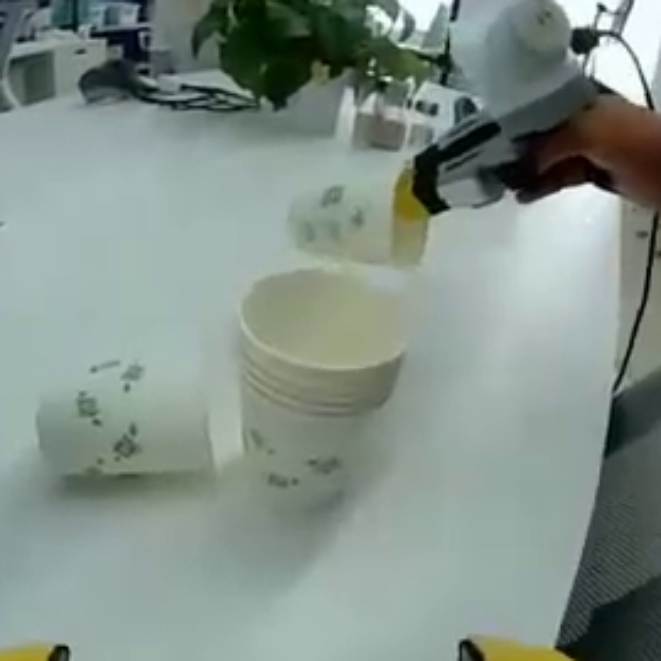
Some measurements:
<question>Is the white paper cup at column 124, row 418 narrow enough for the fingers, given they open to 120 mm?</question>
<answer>Yes</answer>
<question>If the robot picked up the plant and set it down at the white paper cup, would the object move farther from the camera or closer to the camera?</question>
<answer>Closer</answer>
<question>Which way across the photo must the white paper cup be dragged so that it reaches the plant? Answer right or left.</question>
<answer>Right</answer>
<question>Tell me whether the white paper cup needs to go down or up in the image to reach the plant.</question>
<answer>Up</answer>
